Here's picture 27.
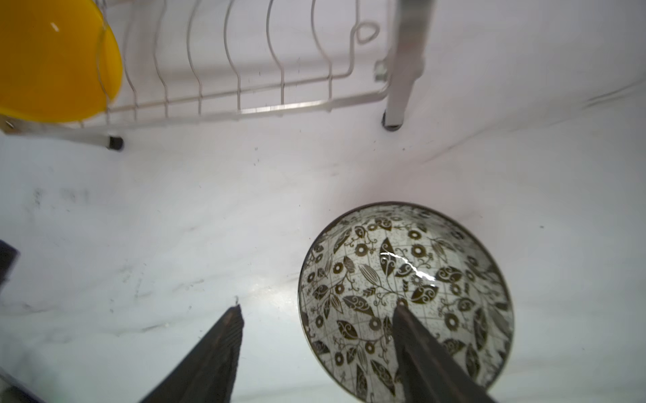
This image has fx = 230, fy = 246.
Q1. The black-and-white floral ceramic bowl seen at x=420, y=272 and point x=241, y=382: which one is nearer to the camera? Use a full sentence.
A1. Between the black-and-white floral ceramic bowl seen at x=420, y=272 and point x=241, y=382, the one that comes first in depth is the black-and-white floral ceramic bowl seen at x=420, y=272.

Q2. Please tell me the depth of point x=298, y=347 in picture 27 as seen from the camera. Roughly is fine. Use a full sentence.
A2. The distance between the lens and point x=298, y=347 in picture 27 is 217 mm.

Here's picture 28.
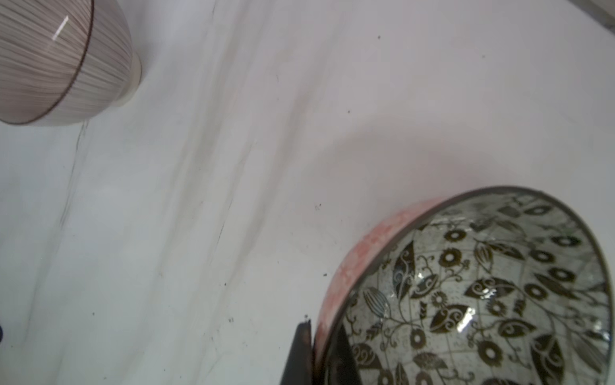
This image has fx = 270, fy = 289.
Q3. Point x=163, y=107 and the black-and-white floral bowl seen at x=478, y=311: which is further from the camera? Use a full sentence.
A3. Between point x=163, y=107 and the black-and-white floral bowl seen at x=478, y=311, the more distant from the lens is point x=163, y=107.

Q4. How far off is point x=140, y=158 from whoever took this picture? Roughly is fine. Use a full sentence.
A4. From where the picture was taken, point x=140, y=158 is about 220 mm away.

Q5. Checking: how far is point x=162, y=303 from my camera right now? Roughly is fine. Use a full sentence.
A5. As far as I can tell, point x=162, y=303 is 205 mm from the camera.

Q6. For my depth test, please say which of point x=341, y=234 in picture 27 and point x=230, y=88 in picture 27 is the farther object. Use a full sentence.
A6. From the camera's viewpoint, the farther of point x=341, y=234 in picture 27 and point x=230, y=88 in picture 27 is point x=230, y=88 in picture 27.

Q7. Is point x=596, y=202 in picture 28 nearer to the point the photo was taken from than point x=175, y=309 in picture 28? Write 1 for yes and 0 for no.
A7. 1

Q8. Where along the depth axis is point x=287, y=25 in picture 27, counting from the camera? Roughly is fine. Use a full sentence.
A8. Point x=287, y=25 in picture 27 sits 199 mm from the camera.

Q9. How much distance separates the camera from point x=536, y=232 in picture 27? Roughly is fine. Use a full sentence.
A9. From where the picture was taken, point x=536, y=232 in picture 27 is about 168 mm away.

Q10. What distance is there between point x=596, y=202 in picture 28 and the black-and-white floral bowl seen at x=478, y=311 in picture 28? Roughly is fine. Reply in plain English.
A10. Straight-line distance, point x=596, y=202 in picture 28 to the black-and-white floral bowl seen at x=478, y=311 in picture 28: 78 mm.

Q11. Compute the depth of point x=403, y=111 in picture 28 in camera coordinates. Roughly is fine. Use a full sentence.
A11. The z-distance from the camera to point x=403, y=111 in picture 28 is 156 mm.

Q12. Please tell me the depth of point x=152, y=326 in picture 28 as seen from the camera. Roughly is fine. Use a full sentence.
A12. From where the picture was taken, point x=152, y=326 in picture 28 is about 207 mm away.

